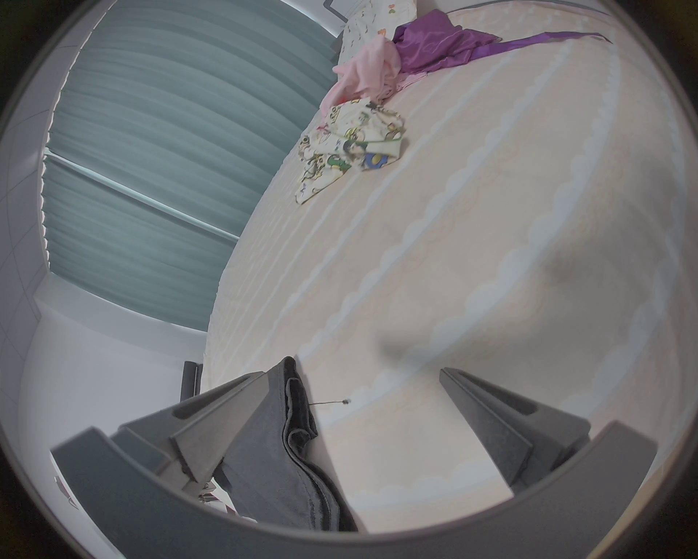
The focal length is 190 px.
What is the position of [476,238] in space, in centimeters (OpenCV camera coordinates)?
(8.3, -2.7, 10.7)

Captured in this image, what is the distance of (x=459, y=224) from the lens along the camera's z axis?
11.9 centimetres

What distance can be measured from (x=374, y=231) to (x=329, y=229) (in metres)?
0.09

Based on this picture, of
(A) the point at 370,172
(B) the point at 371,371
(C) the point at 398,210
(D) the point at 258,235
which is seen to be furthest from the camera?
(D) the point at 258,235

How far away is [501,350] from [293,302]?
23.9cm

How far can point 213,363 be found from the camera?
0.64 metres

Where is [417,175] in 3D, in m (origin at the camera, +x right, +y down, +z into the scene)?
(0.067, -0.102, 0.164)

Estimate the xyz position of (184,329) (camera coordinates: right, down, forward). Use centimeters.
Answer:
(-210.9, 63.9, 190.7)

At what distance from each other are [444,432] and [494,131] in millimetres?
227

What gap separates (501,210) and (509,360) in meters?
0.09

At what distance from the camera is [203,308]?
1.90 m

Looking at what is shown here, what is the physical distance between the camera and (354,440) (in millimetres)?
120

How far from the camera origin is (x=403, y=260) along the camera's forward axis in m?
0.15

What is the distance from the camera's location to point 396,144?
17.8cm

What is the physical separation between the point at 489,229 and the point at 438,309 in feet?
0.20

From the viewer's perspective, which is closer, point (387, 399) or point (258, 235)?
point (387, 399)

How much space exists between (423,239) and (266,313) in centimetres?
29.4

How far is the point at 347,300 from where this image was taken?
0.589ft

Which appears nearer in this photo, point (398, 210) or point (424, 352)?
point (424, 352)

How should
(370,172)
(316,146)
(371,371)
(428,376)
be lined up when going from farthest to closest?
1. (316,146)
2. (370,172)
3. (371,371)
4. (428,376)

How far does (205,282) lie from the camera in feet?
5.62

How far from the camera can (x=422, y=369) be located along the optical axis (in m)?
0.11

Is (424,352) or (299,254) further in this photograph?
(299,254)
